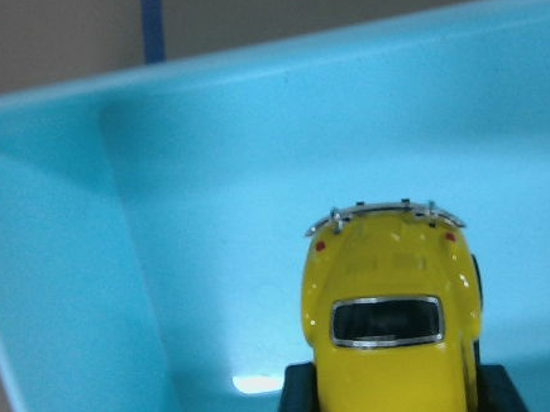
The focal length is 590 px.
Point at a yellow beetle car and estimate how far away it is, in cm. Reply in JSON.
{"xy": [392, 284], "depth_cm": 13.9}
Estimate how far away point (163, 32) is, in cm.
27.3
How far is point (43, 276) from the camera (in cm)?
23.0
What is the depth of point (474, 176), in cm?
28.1
